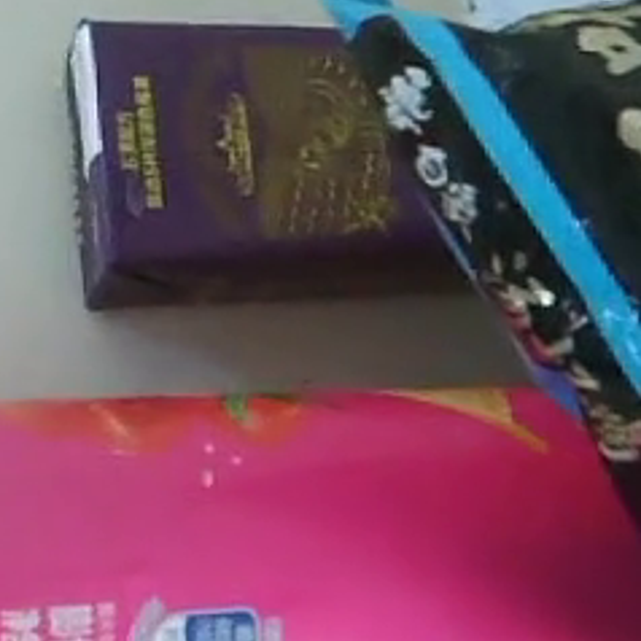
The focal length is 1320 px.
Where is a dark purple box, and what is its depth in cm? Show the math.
Location: (235, 179)
Opposite edges: (256, 27), (269, 296)
Span in the image = √((269 - 256)² + (296 - 27)²) = 269 px
Physical span ≈ 5.2 cm
Distance from the camera = focal length · physical span / span in the image = 1320 · 5.2 / 269 = 25.5 cm
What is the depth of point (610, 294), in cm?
15.8
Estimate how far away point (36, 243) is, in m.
0.262
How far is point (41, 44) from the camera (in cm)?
27.5
